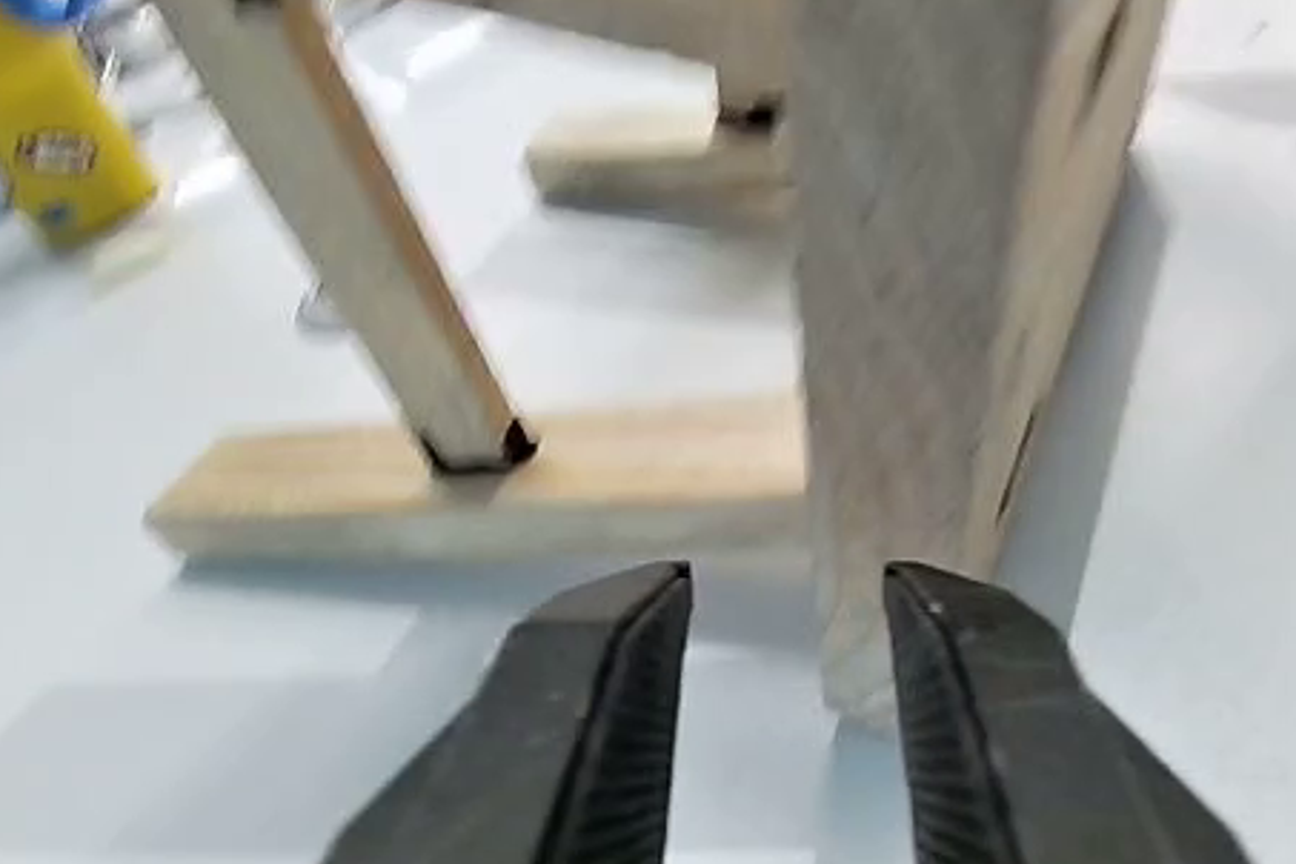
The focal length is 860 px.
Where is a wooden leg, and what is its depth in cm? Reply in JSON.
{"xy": [258, 50], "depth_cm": 14.5}
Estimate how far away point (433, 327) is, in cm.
18.7
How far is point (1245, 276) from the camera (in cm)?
24.2
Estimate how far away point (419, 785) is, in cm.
6.1
